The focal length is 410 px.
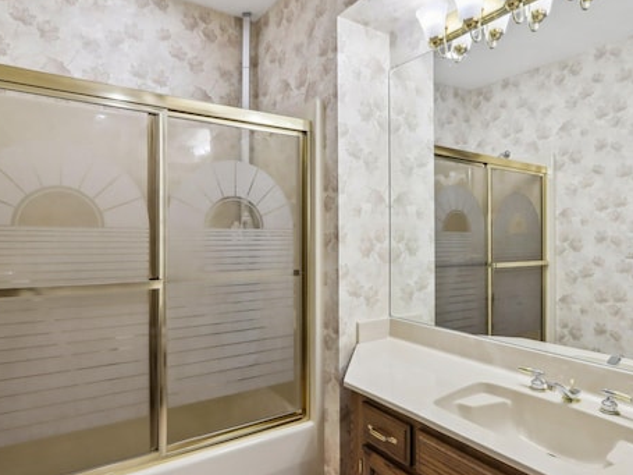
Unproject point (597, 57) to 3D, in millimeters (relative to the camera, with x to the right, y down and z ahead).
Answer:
(908, -580, 1313)

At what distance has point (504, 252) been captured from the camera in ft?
5.39

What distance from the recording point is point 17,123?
1.39 metres

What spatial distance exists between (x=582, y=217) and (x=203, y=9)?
7.71ft

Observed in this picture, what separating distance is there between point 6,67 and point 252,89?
151 cm

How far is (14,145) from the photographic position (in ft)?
4.54

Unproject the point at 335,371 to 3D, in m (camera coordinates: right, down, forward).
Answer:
(0.09, 0.62, 1.88)

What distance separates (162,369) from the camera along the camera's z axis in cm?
163

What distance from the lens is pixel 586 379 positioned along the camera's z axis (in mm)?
1307

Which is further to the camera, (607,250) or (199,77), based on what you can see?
(199,77)

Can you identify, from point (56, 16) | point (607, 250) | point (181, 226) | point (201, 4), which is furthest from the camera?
point (201, 4)

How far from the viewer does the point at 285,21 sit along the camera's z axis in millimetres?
2301

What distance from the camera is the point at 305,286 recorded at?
2008 mm

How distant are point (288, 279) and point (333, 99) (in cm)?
88

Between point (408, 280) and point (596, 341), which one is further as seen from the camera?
point (408, 280)

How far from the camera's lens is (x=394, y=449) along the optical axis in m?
1.35

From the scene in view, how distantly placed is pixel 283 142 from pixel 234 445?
1.37 m

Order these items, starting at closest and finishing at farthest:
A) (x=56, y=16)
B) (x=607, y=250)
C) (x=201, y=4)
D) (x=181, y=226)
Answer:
1. (x=607, y=250)
2. (x=181, y=226)
3. (x=56, y=16)
4. (x=201, y=4)

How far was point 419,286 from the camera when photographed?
1935 millimetres

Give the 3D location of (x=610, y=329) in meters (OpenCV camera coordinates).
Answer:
(0.96, 0.30, 1.33)

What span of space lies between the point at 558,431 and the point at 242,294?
1271 millimetres

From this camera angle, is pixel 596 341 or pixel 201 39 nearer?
pixel 596 341

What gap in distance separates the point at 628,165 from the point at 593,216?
184mm
